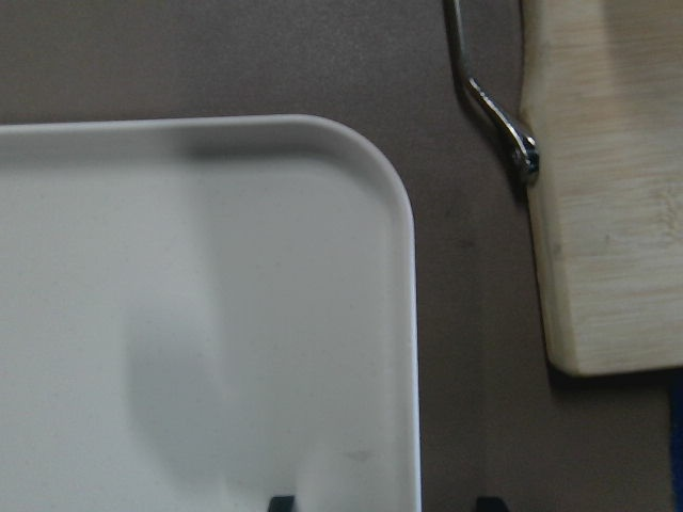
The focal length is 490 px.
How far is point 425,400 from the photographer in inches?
6.10

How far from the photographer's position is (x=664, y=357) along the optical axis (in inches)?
5.40

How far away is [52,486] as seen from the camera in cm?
15.7

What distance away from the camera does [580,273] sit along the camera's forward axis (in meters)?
0.14

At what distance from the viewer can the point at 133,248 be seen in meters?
0.16

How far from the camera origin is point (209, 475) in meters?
0.16

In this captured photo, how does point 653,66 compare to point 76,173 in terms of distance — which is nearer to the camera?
point 653,66

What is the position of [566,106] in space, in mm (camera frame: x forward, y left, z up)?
(139, -63, 42)

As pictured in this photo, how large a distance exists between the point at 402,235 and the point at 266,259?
0.04m

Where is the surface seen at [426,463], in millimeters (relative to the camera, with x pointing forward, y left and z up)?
(155, -26, -66)

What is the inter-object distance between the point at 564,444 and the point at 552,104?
0.10 metres

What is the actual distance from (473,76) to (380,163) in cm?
3.9

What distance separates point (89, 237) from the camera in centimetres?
15.9

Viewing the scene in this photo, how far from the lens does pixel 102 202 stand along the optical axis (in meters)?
0.16

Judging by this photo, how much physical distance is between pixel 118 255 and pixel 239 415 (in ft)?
0.21

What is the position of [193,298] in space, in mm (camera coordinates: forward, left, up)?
(157, 48, -14)

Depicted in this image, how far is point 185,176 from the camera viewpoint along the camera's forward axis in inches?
6.21

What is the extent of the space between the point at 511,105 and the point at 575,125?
0.072 feet
